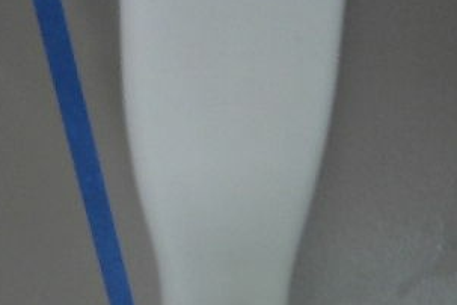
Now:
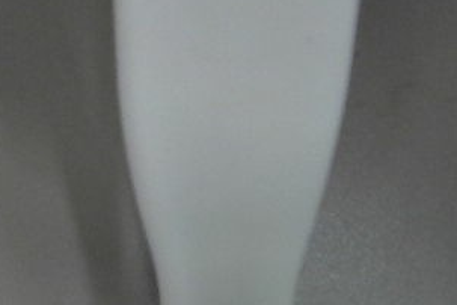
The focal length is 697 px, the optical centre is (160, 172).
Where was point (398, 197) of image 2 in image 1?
out of view
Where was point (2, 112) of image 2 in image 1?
out of view
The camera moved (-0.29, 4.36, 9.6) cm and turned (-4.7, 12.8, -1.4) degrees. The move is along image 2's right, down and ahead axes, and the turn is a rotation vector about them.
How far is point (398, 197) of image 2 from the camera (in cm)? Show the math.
Match in image 1: out of view, so can't triangulate
Depth by eye: about 18.0 cm
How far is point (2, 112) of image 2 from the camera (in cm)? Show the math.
Match in image 1: out of view, so can't triangulate
Depth by eye: about 17.3 cm
